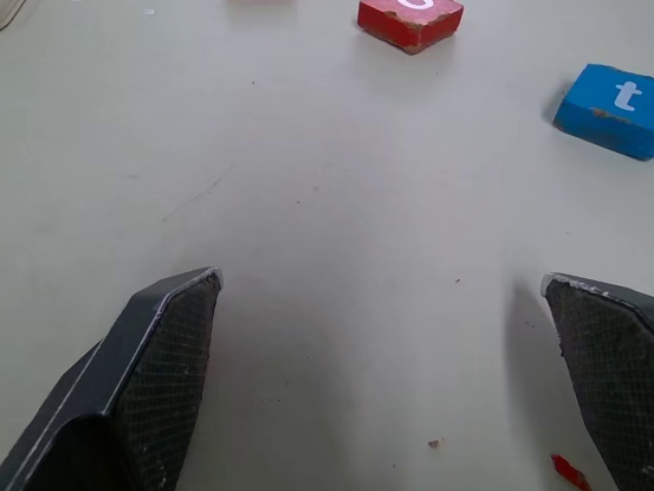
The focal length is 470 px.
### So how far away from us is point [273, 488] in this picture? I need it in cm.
I'd say 8.3cm.

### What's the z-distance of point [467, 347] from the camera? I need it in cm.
10.4cm or so.

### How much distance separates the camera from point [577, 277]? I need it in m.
About 0.091m from the camera.

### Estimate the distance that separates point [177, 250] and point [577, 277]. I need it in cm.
I get 9.0cm.

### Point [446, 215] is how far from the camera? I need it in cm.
Somewhere near 12.9cm.

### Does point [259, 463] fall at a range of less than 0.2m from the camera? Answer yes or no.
yes

